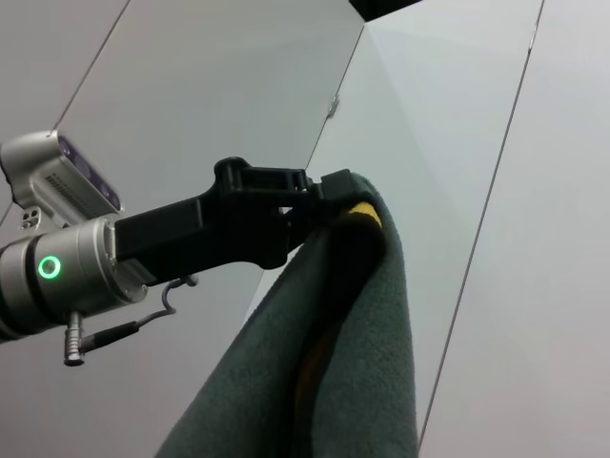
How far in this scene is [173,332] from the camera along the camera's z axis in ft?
2.76

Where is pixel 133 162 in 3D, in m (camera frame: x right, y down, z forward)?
(-0.248, -0.095, 0.810)

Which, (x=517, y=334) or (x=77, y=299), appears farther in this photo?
(x=517, y=334)

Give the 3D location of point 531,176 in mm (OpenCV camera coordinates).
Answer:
(265, -65, 698)

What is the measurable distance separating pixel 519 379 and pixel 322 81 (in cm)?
67.8

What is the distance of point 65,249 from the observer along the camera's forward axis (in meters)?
0.29

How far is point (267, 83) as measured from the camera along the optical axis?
3.224 feet

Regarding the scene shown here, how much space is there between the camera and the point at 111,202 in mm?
374

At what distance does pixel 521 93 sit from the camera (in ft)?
2.55

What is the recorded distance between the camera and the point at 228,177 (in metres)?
0.28

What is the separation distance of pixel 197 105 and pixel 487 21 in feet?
1.53

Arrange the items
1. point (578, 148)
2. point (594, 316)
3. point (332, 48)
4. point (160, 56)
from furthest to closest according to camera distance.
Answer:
point (332, 48) > point (160, 56) > point (578, 148) > point (594, 316)

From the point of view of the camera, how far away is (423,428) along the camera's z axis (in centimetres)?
61.9

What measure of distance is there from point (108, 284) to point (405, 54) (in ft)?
2.72

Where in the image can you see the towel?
(361, 363)

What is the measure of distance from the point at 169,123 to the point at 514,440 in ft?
2.01

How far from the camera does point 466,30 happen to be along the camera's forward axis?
3.046ft

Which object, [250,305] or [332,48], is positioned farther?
[332,48]
